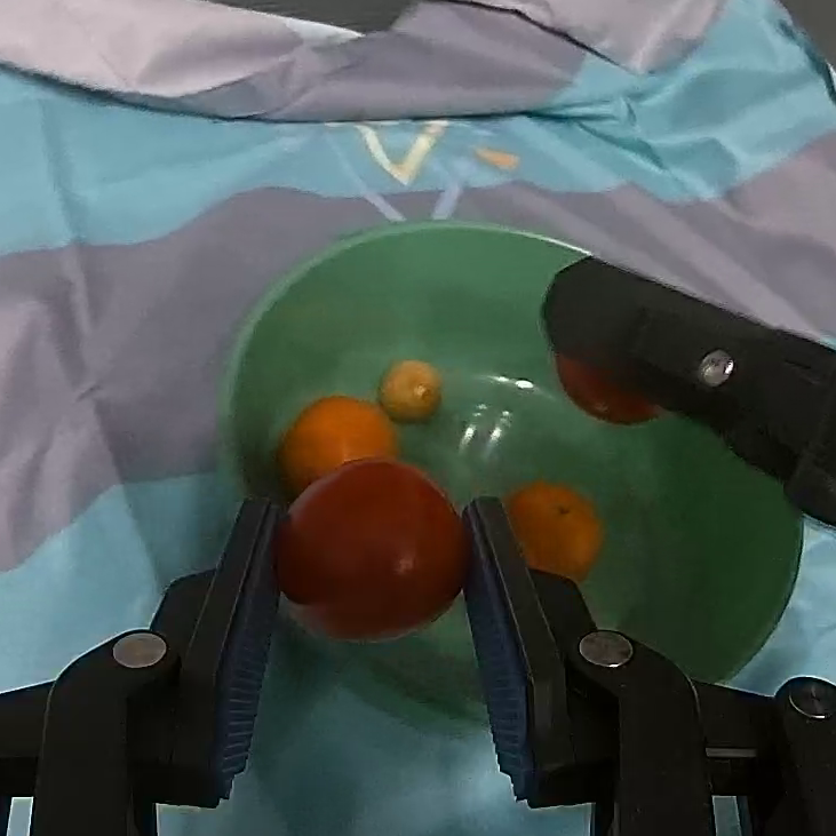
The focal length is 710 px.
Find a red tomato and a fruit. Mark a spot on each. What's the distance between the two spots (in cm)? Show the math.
Red tomato: at (371, 544), depth ≈ 10.5 cm
Fruit: at (339, 431), depth ≈ 24.9 cm
Difference in the image plane ≈ 1.3 cm
Depth difference = 24.9 - 10.5 = 14.4 cm
Straight-line distance = √(difference in the image plane² + depth difference²) = √(1.3² + 14.4²) = 14.5 cm
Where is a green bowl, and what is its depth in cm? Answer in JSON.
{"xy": [695, 571], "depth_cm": 24.9}
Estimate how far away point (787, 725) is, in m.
0.061
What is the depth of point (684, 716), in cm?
6.4
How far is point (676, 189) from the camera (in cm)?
53.8
